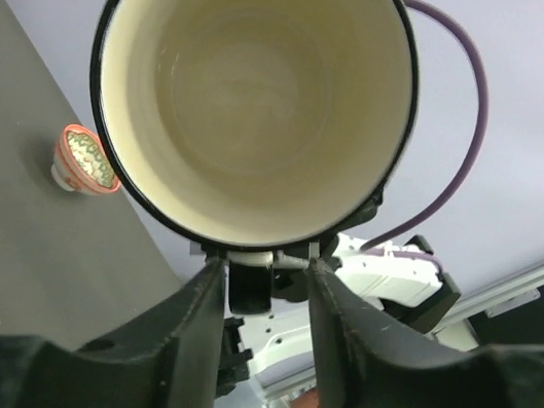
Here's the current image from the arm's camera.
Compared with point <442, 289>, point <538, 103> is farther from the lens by 24.3 cm.
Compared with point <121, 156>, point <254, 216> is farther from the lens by 2.2 cm.
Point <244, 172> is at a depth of 15.3 cm.
